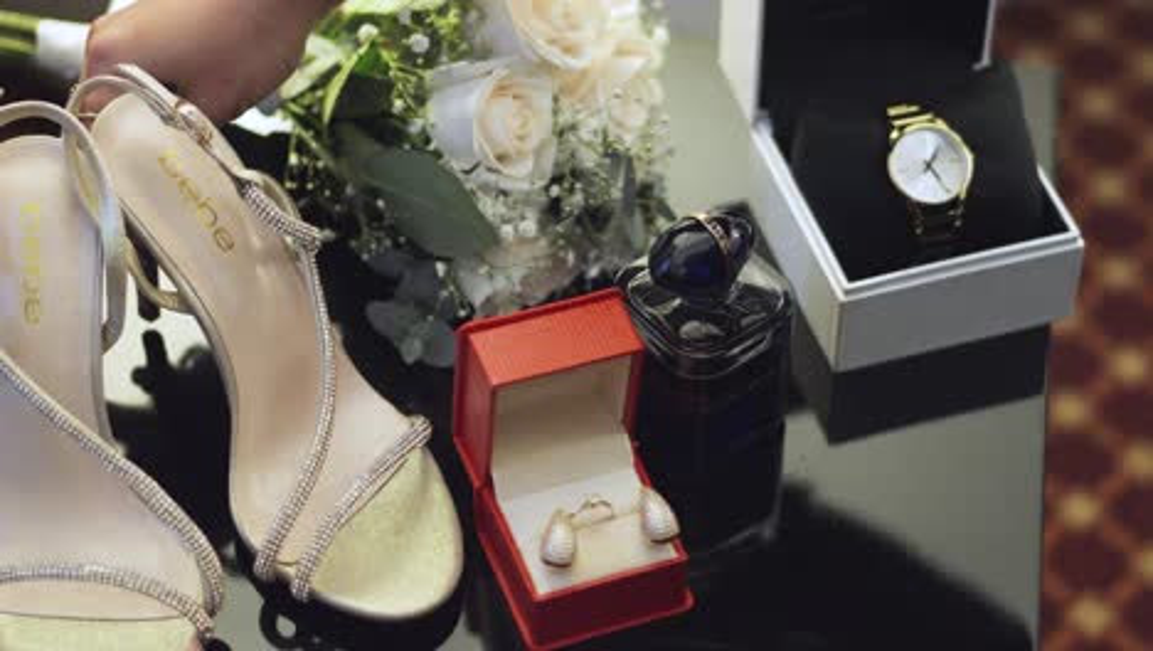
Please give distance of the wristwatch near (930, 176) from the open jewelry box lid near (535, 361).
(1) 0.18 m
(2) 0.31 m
(1)
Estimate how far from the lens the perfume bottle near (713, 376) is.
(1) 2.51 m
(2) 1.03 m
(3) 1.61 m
(2)
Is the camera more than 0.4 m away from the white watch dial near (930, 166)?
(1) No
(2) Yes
(2)
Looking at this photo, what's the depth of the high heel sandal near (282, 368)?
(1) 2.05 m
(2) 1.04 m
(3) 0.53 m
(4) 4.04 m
(2)
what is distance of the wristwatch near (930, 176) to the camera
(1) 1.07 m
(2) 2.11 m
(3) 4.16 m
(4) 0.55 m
(1)
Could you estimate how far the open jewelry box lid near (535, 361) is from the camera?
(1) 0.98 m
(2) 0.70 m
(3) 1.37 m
(1)
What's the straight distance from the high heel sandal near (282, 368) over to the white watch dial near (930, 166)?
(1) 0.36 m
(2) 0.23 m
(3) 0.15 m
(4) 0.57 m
(2)
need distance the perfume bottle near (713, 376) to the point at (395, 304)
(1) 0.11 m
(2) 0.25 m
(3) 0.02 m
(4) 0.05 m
(1)
